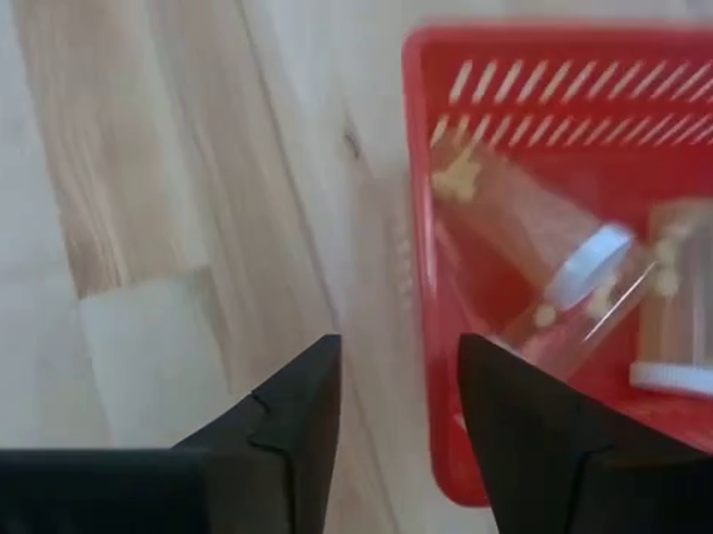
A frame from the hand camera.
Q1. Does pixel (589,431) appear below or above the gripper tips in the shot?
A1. In the shot, pixel (589,431) is below the gripper tips.

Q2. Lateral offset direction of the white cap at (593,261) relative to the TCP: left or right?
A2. I'm going with right.

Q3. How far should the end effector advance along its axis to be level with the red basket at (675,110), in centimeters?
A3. 7.2 centimeters from the fingertips.

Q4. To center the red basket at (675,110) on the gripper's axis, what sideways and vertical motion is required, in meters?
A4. It's 0.095 meters right and 0.050 meters up.

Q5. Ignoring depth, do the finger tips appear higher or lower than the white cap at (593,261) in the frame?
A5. The finger tips are lower in the frame.

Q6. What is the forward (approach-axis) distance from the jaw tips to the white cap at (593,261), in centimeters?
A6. About 3.1 centimeters along the axis.

